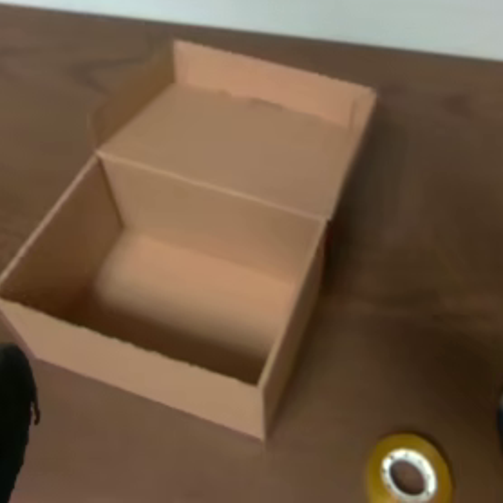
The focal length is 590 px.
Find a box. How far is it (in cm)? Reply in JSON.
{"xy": [156, 288], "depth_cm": 49.4}
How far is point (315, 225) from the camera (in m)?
0.432
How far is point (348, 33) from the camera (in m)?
0.701
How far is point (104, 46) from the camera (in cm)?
69.0
